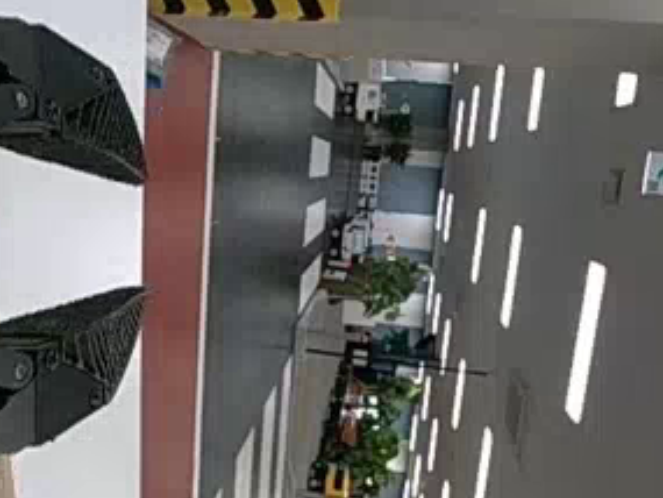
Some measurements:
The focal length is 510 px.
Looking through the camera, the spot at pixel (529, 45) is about 215 cm away.
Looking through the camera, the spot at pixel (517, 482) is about 531 cm away.
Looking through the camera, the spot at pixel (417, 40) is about 219 cm away.
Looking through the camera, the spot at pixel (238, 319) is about 397 cm away.
